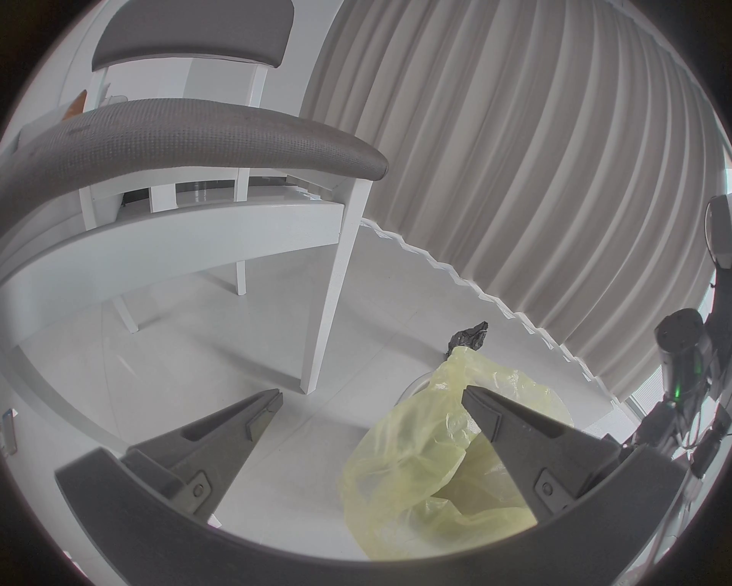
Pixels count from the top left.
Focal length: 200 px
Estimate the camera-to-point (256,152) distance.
It's roughly 8 cm from the lens.
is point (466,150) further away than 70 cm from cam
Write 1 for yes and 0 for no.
1
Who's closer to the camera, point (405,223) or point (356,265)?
I'd say point (356,265).
